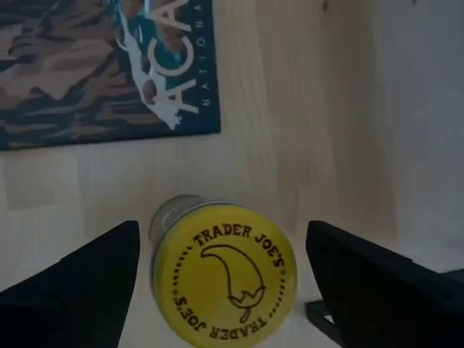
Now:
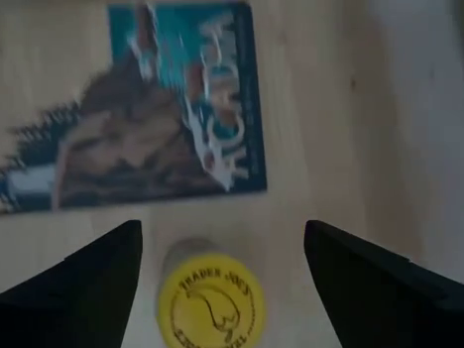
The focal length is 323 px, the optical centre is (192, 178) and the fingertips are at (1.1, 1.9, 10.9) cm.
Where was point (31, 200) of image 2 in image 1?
out of view
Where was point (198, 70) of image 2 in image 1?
out of view
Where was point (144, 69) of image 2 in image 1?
out of view
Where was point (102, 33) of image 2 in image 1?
out of view
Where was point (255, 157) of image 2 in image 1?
[207, 89]
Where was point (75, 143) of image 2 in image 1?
out of view
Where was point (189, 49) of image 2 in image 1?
out of view
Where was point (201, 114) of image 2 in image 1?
[140, 34]
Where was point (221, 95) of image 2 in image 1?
[165, 11]
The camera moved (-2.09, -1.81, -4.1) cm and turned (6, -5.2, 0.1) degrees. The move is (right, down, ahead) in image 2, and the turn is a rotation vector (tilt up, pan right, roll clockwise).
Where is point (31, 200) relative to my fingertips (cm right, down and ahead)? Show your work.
In image 1: out of view, so can't triangulate
Depth by eye ≈ 23.8 cm
Right of the camera = (x - centre x) × depth / focal length = (31 - 192) × 23.8 / 323 = -11.9 cm
Down from the camera = (y - centre y) × depth / focal length = (200 - 178) × 23.8 / 323 = 1.6 cm
From the fingertips = (right, down, depth) - fingertips = (-11.9, 1.6, 23.8) - (1.1, 1.9, 10.9) = (-13.0, -0.3, 12.9) cm
Between the fingers? no
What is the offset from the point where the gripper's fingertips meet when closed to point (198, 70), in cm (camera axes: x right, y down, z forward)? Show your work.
In image 1: out of view, so can't triangulate
Depth by eye ≈ 25.1 cm
Right of the camera = (x - centre x) × depth / focal length = (198 - 192) × 25.1 / 323 = 0.5 cm
Down from the camera = (y - centre y) × depth / focal length = (70 - 178) × 25.1 / 323 = -8.4 cm
From the fingertips = (right, down, depth) - fingertips = (0.5, -8.4, 25.1) - (1.1, 1.9, 10.9) = (-0.6, -10.3, 14.2) cm
Between the fingers? no
